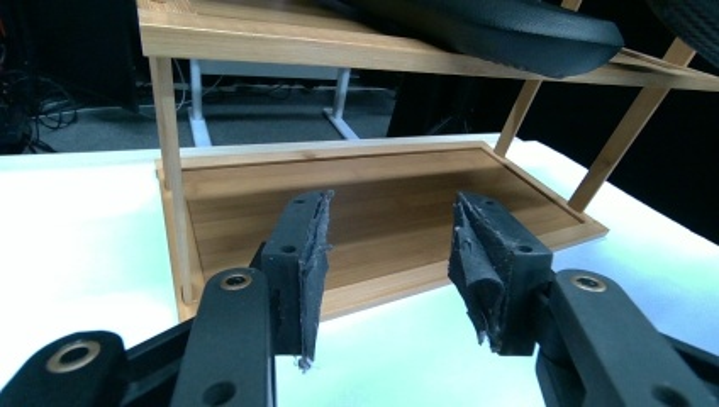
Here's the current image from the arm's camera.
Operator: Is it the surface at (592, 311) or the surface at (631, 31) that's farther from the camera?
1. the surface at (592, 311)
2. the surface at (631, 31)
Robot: 2
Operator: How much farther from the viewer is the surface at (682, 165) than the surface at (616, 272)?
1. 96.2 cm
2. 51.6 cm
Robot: 2
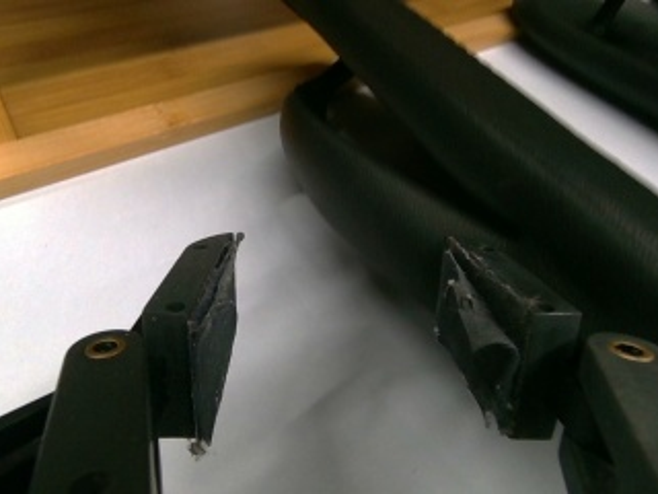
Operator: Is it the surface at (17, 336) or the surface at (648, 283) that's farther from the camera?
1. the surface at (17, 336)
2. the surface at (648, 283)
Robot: 1
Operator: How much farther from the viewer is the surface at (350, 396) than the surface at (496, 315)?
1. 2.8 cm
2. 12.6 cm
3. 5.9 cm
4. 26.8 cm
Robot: 3
